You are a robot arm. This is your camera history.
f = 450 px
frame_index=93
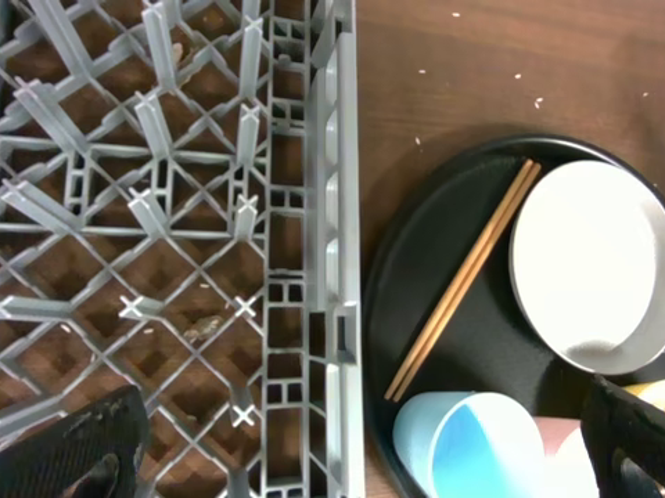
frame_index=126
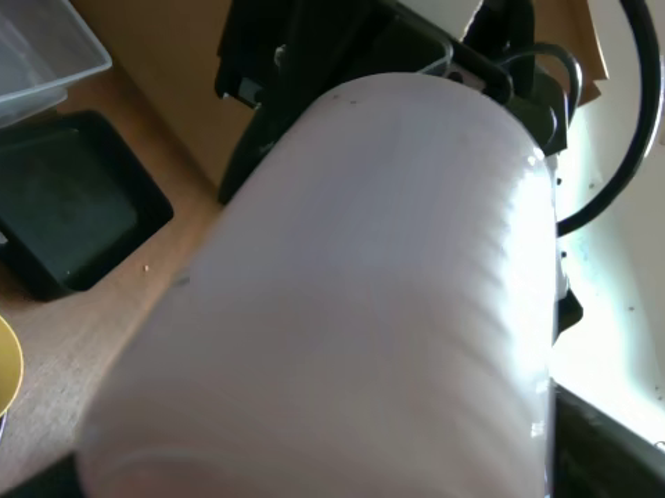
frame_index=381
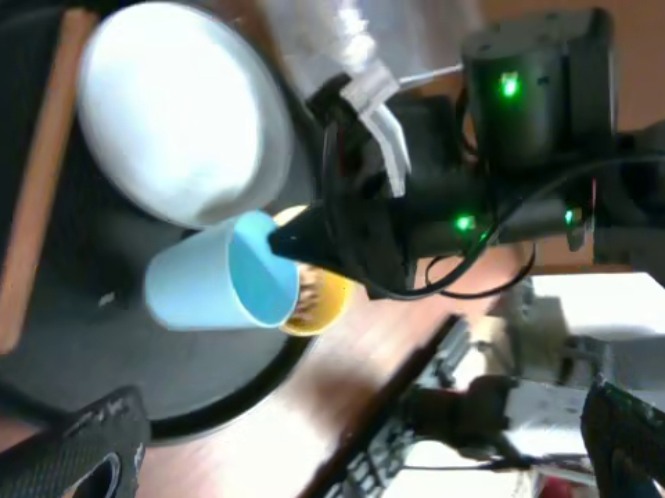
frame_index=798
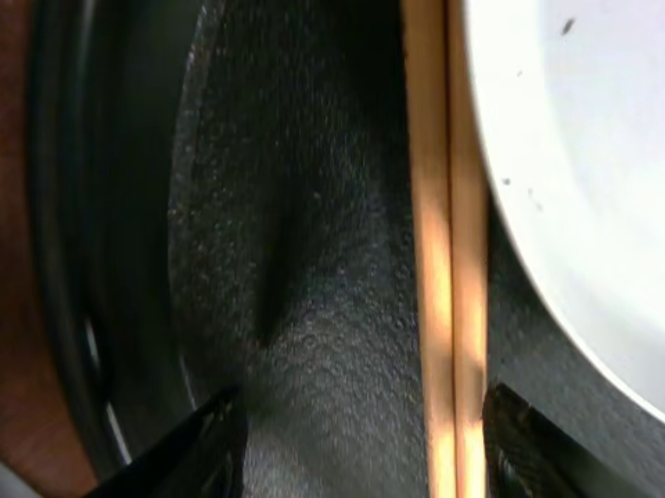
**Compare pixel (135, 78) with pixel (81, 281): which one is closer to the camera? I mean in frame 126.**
Pixel (81, 281)

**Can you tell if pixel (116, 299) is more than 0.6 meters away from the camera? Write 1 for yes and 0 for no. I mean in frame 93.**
0

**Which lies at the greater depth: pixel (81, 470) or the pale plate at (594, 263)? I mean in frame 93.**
The pale plate at (594, 263)

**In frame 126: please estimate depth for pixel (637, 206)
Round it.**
2.21 meters

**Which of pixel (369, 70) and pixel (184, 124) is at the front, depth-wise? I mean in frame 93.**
Pixel (184, 124)

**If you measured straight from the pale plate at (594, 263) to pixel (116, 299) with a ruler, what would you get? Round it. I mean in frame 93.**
0.39 meters

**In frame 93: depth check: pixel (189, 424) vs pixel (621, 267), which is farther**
Pixel (621, 267)

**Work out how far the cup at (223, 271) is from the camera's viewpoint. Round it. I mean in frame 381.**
0.28 meters

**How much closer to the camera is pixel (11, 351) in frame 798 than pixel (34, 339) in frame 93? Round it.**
0.15 meters

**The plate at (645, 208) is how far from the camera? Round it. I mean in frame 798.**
0.08 meters

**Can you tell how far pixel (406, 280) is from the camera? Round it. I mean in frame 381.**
0.27 meters

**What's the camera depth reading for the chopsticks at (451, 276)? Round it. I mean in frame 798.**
0.09 meters

